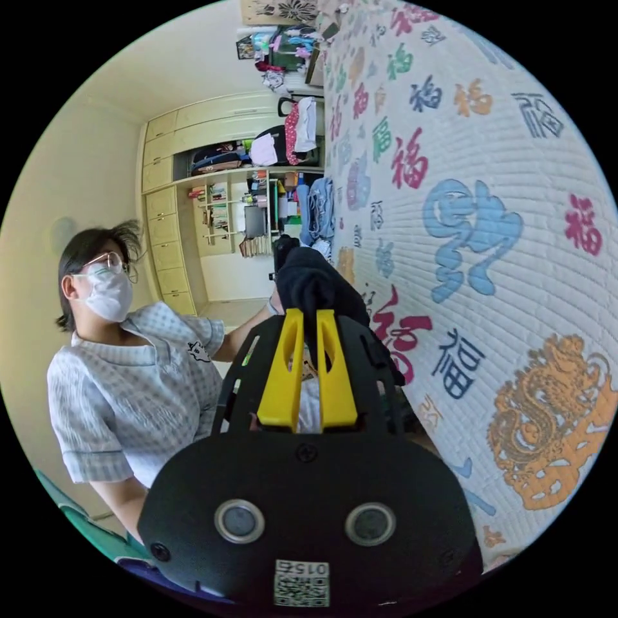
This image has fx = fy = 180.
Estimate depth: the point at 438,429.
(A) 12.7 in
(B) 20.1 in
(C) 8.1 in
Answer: (C)
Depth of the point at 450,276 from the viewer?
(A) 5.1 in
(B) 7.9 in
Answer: (B)
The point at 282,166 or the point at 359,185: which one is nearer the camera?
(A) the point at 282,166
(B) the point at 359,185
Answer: (B)
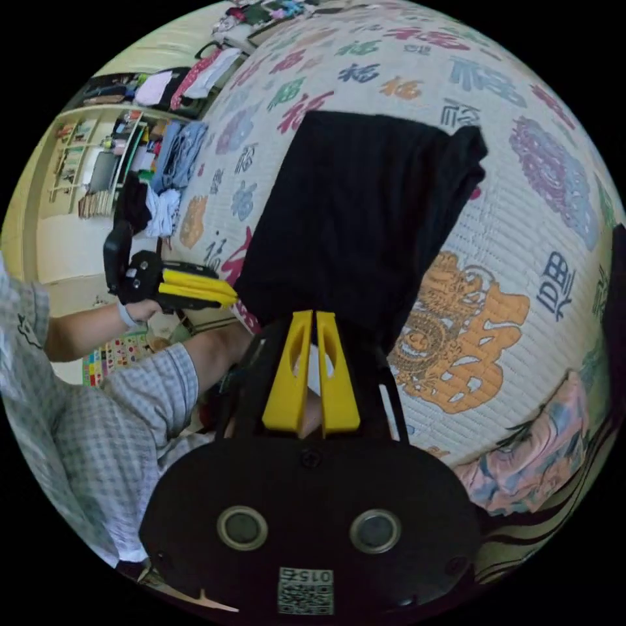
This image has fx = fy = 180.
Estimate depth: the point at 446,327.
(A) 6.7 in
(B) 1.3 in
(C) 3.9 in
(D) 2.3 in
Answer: (A)
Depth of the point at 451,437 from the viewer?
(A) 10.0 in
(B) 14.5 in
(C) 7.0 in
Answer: (C)
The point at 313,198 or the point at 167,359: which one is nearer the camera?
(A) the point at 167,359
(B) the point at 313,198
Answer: (B)
